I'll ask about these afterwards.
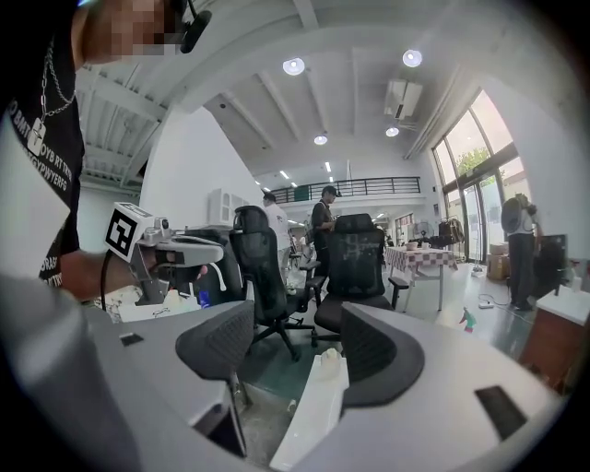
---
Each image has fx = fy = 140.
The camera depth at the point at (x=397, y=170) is 17 ft.
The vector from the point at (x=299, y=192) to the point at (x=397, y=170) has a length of 16 ft.
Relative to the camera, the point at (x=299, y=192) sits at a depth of 22 ft.
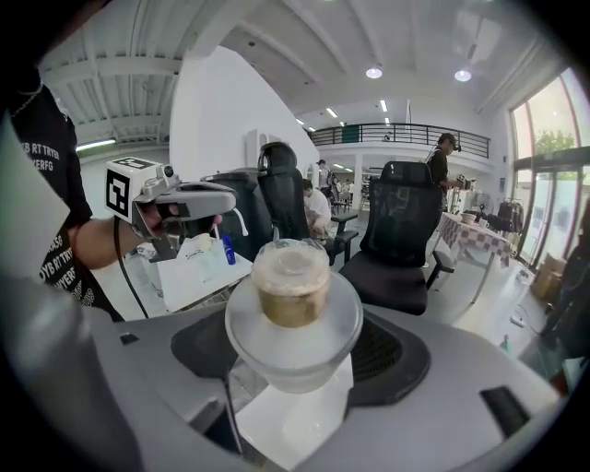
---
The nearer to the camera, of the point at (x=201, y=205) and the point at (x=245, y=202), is the point at (x=201, y=205).
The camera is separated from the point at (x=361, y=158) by 16 ft.
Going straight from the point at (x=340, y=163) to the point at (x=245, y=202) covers 21 ft.
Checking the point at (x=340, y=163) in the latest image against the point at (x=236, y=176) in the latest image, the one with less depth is the point at (x=236, y=176) in the latest image.
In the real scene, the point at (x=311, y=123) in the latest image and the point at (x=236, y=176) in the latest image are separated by 22 ft, point to point.
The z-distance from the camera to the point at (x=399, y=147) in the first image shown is 17 ft.
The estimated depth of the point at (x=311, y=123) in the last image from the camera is 18 ft.
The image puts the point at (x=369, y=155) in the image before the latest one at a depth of 19 ft.
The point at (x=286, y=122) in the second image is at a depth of 10 ft.
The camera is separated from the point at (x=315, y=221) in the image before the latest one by 6 ft.
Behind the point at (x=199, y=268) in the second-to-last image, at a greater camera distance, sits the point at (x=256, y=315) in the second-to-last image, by 2 ft.
